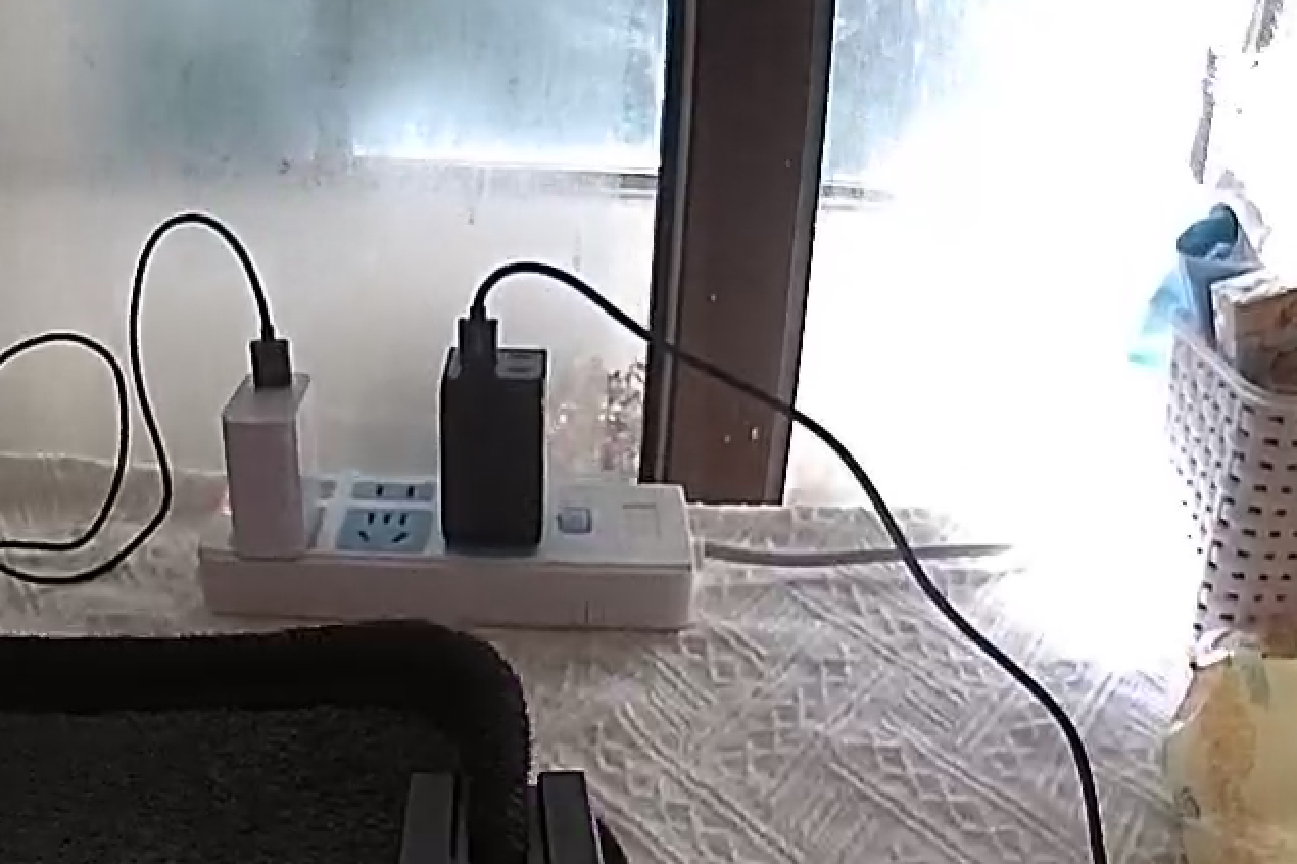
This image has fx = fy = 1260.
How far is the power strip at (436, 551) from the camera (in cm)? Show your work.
Real span ≈ 19.1 cm
Endpoints: (201, 546), (695, 558)
Span in pixels = √((695 − 201)² + (558 − 546)²) = 494 px
Depth = focal length × real span / span in pixels = 1260 × 19.1 / 494 = 48.7 cm
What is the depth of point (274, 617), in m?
0.485
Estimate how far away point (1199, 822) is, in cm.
31.2
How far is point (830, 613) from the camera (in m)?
0.487
